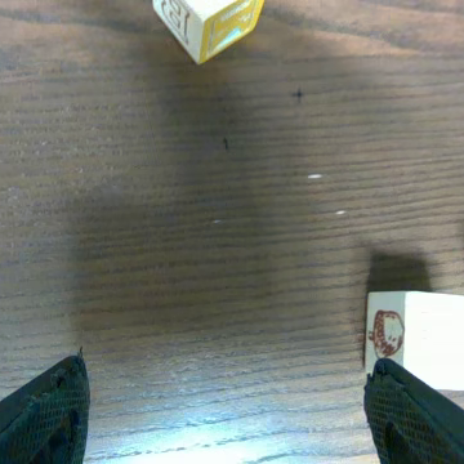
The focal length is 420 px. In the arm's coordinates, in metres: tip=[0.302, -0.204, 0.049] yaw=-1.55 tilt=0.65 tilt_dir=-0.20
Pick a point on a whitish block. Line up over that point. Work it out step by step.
Whitish block: pixel (424, 326)
Spot straight below the gripper: (198, 353)
Offset right in the image: about 0.070 m
Offset up in the image: about 0.011 m
Image right, in the arm's axes = (cos(yaw), sin(yaw)) = (cos(-1.55), sin(-1.55)) = (0.021, -1.000)
Image up, in the arm's axes = (-sin(yaw), cos(yaw)) = (1.000, 0.021)
Move = offset right * image right + offset up * image up = 0.070 * (0.021, -1.000) + 0.011 * (1.000, 0.021) = (0.012, -0.070) m
New position = tip + move = (0.302, -0.204) + (0.012, -0.070) = (0.314, -0.274) m
Length of the move = sqrt(0.012^2 + (-0.070)^2) = 0.071 m
Lined up before moving (within 0.02 m)? 0.071 >= 0.02, so no
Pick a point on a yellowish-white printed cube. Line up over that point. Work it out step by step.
Yellowish-white printed cube: pixel (209, 23)
Spot straight below the gripper: (198, 353)
Offset right in the image: about -0.002 m
Offset up in the image: about 0.113 m
Image right, in the arm's axes = (cos(yaw), sin(yaw)) = (cos(-1.55), sin(-1.55)) = (0.021, -1.000)
Image up, in the arm's axes = (-sin(yaw), cos(yaw)) = (1.000, 0.021)
Move = offset right * image right + offset up * image up = -0.002 * (0.021, -1.000) + 0.113 * (1.000, 0.021) = (0.113, 0.004) m
New position = tip + move = (0.302, -0.204) + (0.113, 0.004) = (0.415, -0.200) m
Length of the move = sqrt(0.113^2 + 0.004^2) = 0.113 m
Lined up before moving (within 0.02 m)? 0.113 >= 0.02, so no
